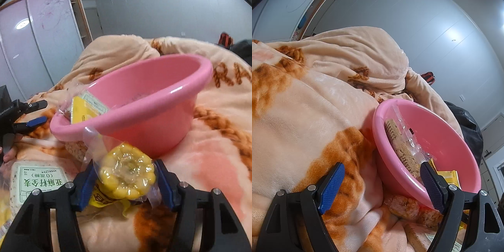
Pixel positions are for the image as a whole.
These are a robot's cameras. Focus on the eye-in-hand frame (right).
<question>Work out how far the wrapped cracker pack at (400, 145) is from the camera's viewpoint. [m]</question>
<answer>Roughly 0.176 m.</answer>
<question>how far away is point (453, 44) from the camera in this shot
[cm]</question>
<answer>Roughly 170.6 cm.</answer>
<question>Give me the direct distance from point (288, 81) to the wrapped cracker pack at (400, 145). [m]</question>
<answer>Roughly 0.171 m.</answer>
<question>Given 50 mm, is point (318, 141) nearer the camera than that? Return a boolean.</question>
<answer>False</answer>
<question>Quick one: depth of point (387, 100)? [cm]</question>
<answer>Roughly 28.4 cm.</answer>
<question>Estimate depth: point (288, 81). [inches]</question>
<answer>Roughly 3.6 in.</answer>
